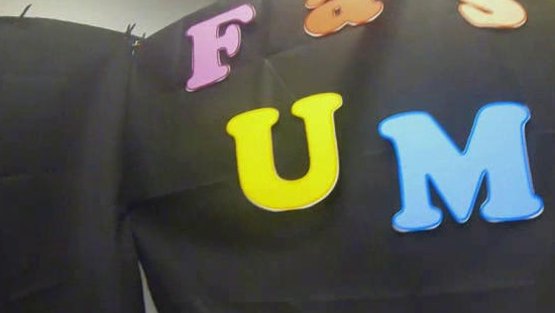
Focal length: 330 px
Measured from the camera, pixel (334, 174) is 807 millimeters away.
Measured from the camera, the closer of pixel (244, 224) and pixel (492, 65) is pixel (492, 65).
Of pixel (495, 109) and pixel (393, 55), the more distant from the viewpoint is pixel (393, 55).
